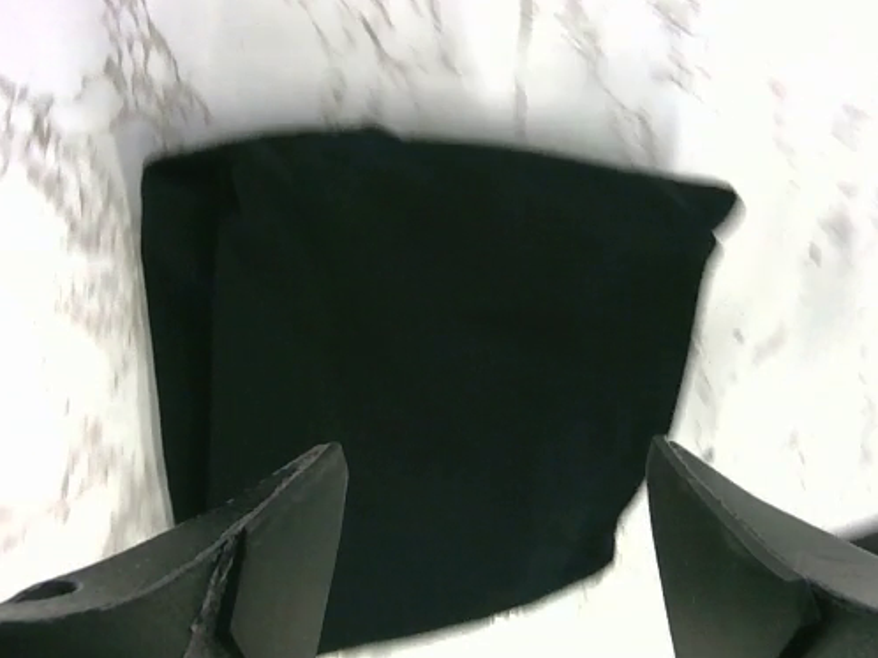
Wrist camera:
| fingertip plane to the black cloth at pixel <468, 314> | 0.124 m |
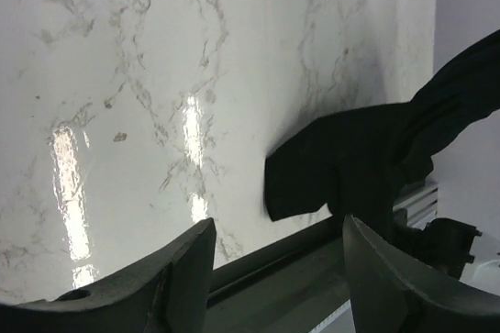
| fingertip plane to the black cloth at pixel <350, 160> | 0.232 m |
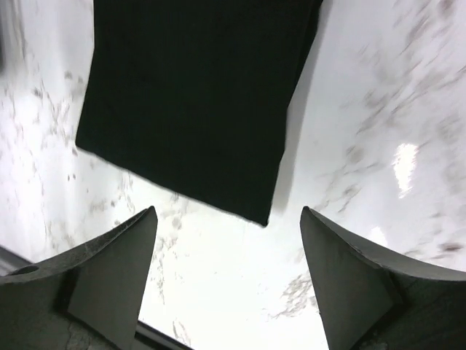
| fingertip plane to the black cloth at pixel <193, 79> | 0.148 m |
